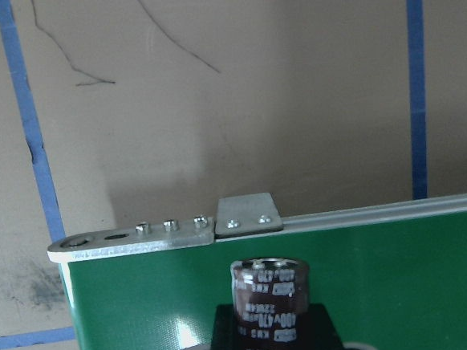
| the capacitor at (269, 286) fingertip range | 0.04 m |
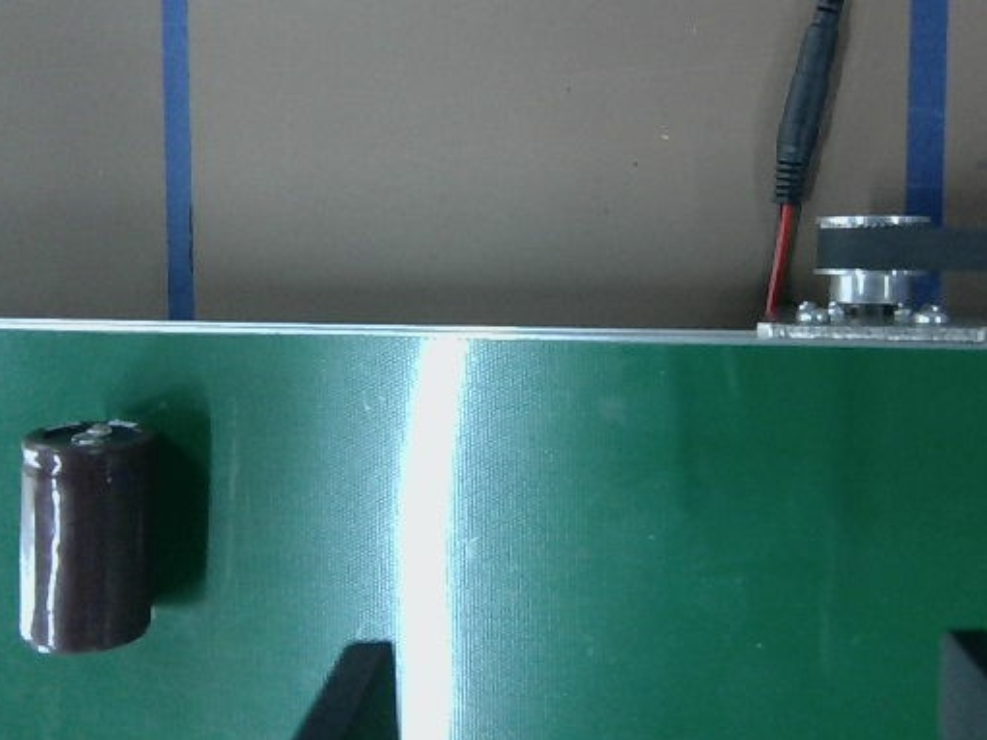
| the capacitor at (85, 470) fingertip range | 0.16 m |
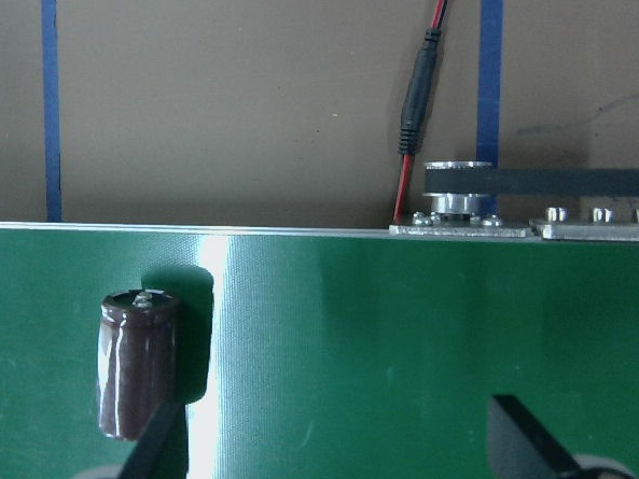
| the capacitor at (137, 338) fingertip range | 0.08 m |
